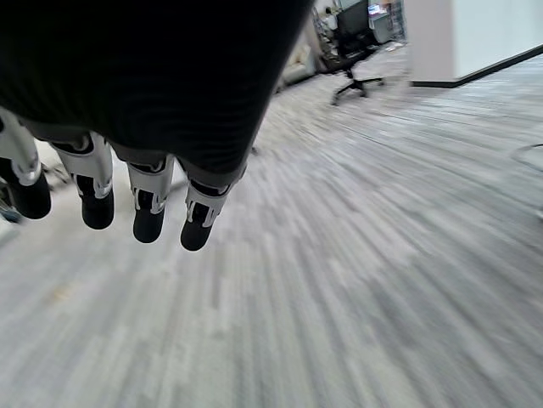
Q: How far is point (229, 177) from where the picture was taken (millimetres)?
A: ~78 mm
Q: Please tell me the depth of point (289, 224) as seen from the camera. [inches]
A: ~45.3 in
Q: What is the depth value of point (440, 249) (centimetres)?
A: ~75.4 cm
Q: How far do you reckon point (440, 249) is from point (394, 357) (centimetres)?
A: ~33.7 cm
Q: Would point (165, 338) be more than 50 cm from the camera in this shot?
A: yep
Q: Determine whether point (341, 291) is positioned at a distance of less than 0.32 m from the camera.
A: nope
